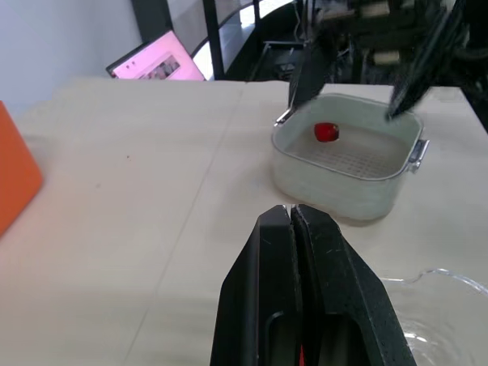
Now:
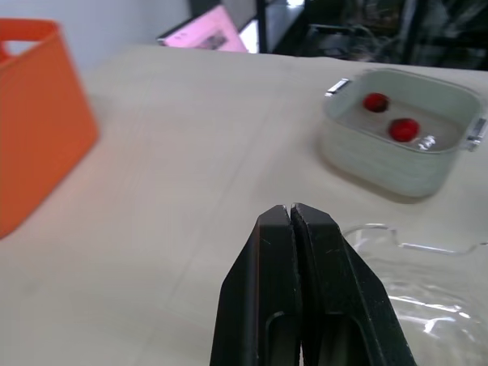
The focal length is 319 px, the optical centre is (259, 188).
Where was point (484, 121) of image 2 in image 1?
[422, 142]
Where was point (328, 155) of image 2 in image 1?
[280, 185]
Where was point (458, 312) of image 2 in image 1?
[416, 337]
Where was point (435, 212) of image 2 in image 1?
[388, 233]
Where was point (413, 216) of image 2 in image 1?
[367, 240]
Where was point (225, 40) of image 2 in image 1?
[178, 65]
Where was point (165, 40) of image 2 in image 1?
[114, 71]
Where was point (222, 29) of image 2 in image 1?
[174, 54]
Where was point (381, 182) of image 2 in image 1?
[334, 209]
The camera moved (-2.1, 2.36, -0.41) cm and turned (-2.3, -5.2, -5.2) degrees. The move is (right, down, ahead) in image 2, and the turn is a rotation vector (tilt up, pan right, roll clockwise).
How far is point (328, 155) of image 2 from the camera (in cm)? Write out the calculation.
In image 1: (280, 185)
Lens distortion: small
With the camera's turn undone = (280, 185) rotated by (2.3, 5.2, 5.2) degrees = (310, 175)
Disparity in y = 175 − 155 = 20 px
Pixels from centre = 175 − 188 = -13 px
Depth = (focal length × move down − pixels from centre × move ahead) ÷ disparity = (319 × 2.36 − (-13) × (-0.41)) ÷ 20 = (752.84 − 5.33) ÷ 20 = 747.51 ÷ 20 = 37.4 cm
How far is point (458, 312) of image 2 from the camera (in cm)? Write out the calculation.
In image 1: (416, 337)
Lens distortion: small
With the camera's turn undone = (416, 337) rotated by (2.3, 5.2, 5.2) degrees = (436, 344)
Disparity in y = 344 − 312 = 32 px
Pixels from centre = 344 − 188 = 156 px
Depth = (focal length × move down − pixels from centre × move ahead) ÷ disparity = (319 × 2.36 − 156 × (-0.41)) ÷ 32 = (752.84 − (-63.96)) ÷ 32 = 816.8 ÷ 32 = 25.5 cm
